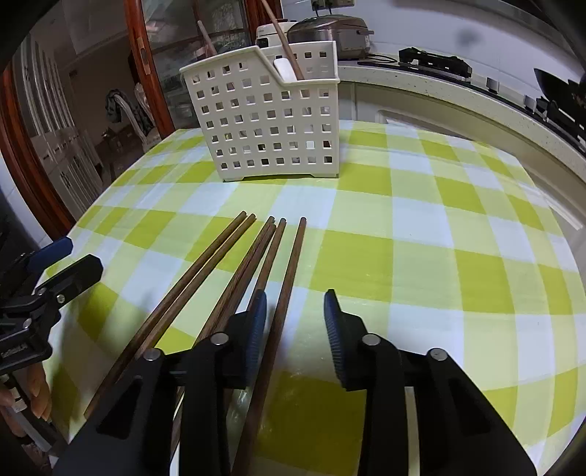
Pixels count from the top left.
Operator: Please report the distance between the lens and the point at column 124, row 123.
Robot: Approximately 3.657 m.
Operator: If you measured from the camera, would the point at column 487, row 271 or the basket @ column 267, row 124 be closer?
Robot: The point at column 487, row 271.
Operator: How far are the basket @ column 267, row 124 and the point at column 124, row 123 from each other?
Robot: Approximately 5.952 m.
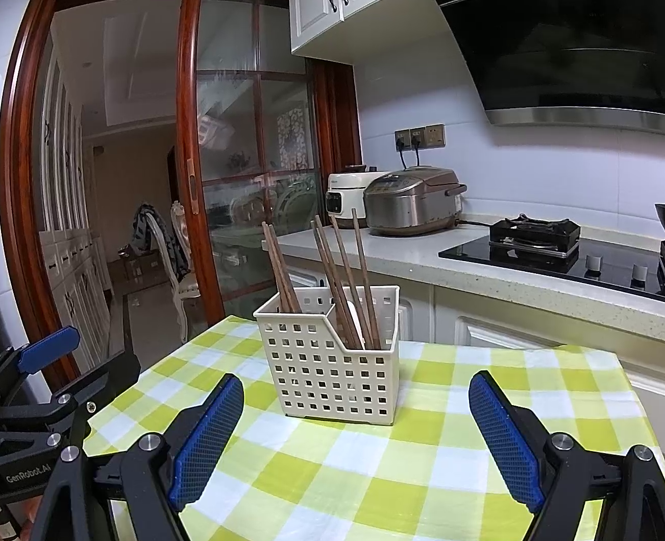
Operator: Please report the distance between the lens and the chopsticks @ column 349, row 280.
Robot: Approximately 0.375 m.
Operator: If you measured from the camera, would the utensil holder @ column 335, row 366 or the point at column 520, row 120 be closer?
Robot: The utensil holder @ column 335, row 366.
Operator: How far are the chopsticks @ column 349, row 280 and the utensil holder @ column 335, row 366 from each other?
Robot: Approximately 0.104 m.
